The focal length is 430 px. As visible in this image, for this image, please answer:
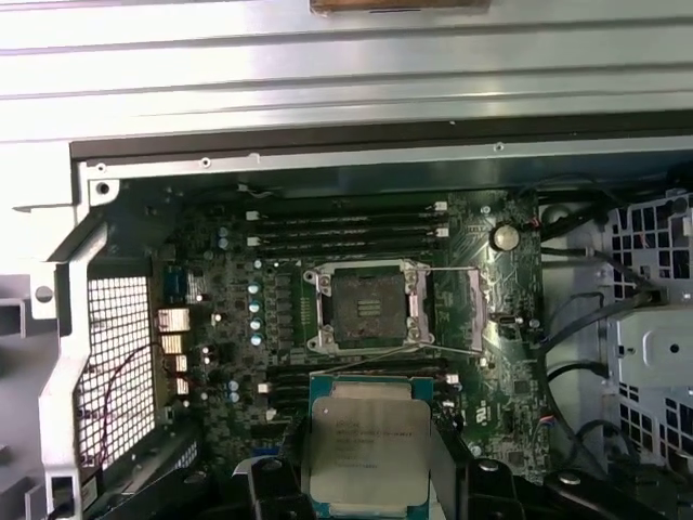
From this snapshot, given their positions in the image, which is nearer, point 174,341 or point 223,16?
point 174,341

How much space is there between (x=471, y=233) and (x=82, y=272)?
274 millimetres

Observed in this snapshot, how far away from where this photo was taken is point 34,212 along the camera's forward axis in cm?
20.3

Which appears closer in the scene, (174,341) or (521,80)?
(174,341)

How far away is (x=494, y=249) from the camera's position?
1.151ft

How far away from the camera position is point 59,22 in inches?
14.54

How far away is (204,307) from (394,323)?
0.511 feet

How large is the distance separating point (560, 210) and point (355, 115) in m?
0.20

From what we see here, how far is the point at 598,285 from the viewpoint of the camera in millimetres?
363

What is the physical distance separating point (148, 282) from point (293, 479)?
255 millimetres

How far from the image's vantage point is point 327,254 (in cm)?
35.0

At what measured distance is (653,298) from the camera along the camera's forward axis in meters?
0.29

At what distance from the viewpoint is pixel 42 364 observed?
1.198 ft

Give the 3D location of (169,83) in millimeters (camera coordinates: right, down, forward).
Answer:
(-152, -158, 369)

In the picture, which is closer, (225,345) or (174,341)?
(174,341)

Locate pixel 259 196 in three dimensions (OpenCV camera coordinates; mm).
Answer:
(-67, -54, 335)

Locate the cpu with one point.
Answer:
[366,445]

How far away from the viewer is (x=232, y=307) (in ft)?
1.15
